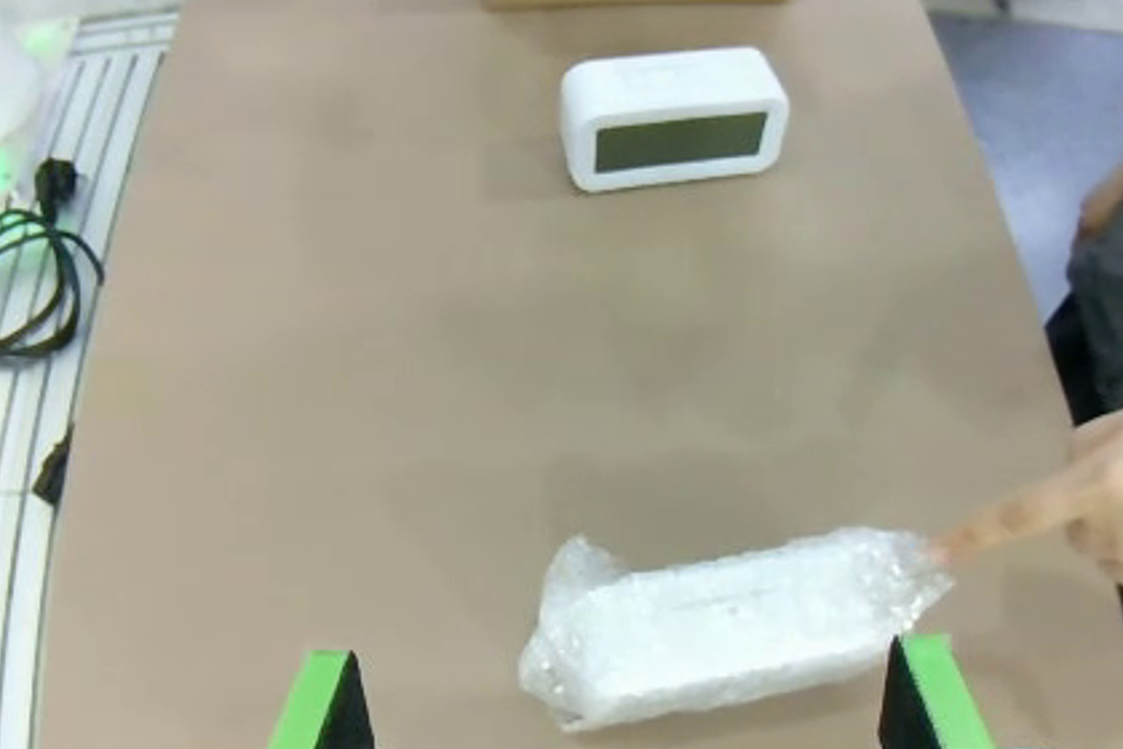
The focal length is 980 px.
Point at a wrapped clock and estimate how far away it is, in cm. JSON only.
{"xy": [731, 627], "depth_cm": 40.6}
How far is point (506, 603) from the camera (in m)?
0.484
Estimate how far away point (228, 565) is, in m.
0.482
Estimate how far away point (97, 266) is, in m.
0.705
